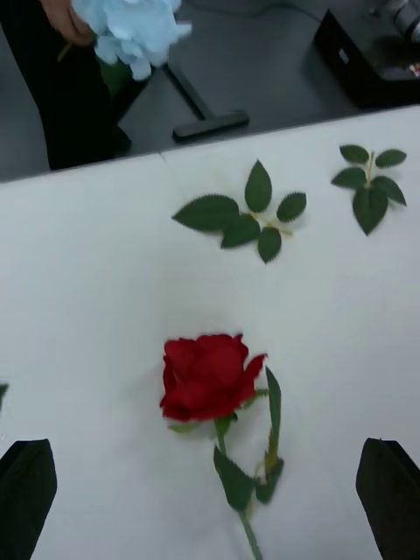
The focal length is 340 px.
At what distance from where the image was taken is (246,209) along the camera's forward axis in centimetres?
41.2

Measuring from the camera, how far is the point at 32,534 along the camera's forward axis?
0.089 metres

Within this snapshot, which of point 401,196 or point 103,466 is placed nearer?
point 103,466

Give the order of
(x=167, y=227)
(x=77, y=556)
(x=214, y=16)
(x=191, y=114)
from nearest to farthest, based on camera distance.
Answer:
1. (x=77, y=556)
2. (x=167, y=227)
3. (x=191, y=114)
4. (x=214, y=16)

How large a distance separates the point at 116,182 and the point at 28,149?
1086 millimetres

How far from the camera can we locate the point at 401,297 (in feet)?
1.384

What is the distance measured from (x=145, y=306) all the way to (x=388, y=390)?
0.888 ft

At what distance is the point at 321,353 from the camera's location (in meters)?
0.362

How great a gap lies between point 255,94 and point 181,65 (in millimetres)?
401

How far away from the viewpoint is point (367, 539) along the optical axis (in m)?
0.297

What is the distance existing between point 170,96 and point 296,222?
4.666 ft

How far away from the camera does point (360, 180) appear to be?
487 millimetres

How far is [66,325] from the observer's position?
30.8cm

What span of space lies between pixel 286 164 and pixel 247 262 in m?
0.173

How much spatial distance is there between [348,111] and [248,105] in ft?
2.036

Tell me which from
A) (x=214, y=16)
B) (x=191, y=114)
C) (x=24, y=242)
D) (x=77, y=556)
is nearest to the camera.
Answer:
(x=77, y=556)

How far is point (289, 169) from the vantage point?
18.31 inches

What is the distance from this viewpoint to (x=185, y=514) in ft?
0.889

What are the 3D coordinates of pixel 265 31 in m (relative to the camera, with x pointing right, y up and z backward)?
(0.343, 1.494, -2.031)

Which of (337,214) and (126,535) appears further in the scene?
(337,214)

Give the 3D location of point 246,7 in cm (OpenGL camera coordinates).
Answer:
(23.5, 168.1, -208.7)

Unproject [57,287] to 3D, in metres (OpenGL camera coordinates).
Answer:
(-0.141, -0.007, -0.320)

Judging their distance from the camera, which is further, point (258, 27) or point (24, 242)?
point (258, 27)
